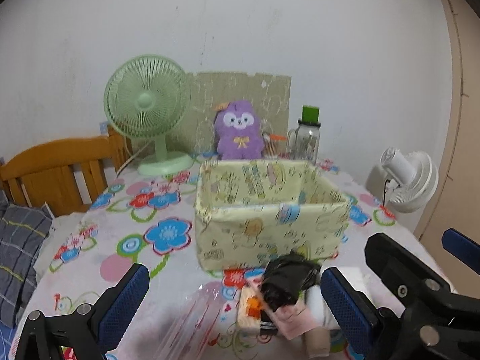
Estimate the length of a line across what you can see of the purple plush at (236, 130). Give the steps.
Real size ≈ 13.2 cm
Edge pixels: (216, 133), (260, 128)
Apparent size = √((260 - 216)² + (133 - 128)²) = 44 px
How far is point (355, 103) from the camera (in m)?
0.635
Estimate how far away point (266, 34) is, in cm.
49.8
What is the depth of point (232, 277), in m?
0.260
